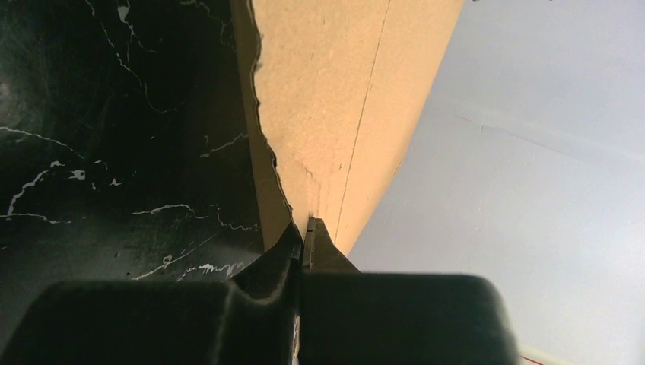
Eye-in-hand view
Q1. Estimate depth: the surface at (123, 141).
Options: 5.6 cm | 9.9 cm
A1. 9.9 cm

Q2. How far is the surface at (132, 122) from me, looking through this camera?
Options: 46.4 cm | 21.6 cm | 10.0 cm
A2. 10.0 cm

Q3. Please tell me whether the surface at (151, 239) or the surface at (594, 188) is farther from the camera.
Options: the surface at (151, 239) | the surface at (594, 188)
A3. the surface at (594, 188)

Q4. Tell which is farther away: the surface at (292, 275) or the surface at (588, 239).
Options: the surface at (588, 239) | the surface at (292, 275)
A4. the surface at (588, 239)

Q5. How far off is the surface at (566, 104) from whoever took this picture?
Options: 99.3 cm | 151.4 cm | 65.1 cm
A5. 65.1 cm

